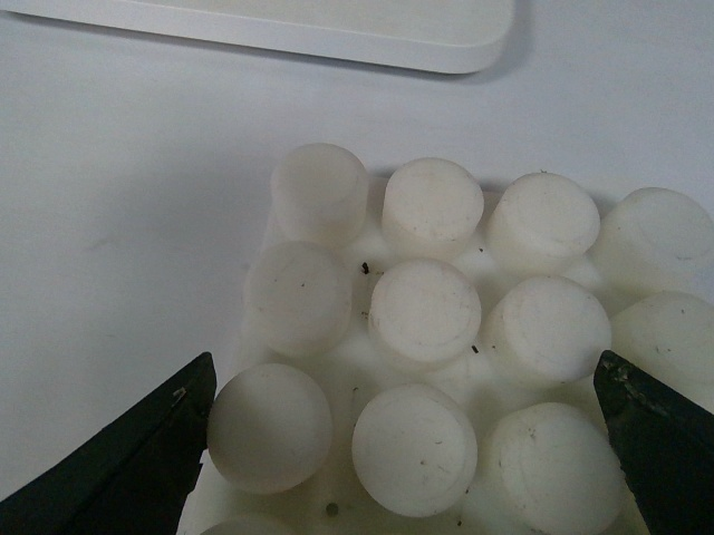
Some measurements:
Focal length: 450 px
Q: camera to the surface at [486, 467] longer than camera to the surface at [232, 73]?
A: nope
Q: quick check: the surface at [98, 61] or the surface at [182, 210] closer to cam?
A: The surface at [182, 210] sits closer.
Q: How far is the surface at [427, 307] from where the picture was taken?
A: It's 103 mm away.
Q: Compute the depth of the surface at [141, 436] in camera coordinates.
A: It's 73 mm away.
